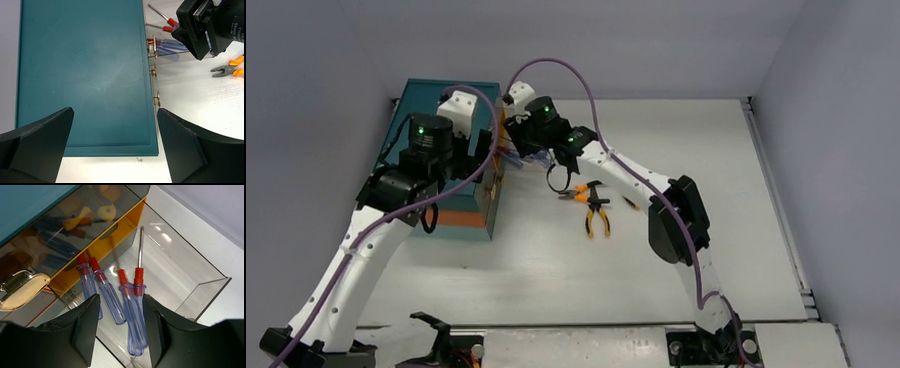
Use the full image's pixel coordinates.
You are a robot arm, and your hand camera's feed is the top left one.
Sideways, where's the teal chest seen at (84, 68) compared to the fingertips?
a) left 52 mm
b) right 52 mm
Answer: a)
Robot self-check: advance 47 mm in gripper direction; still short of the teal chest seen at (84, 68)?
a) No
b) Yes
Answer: b)
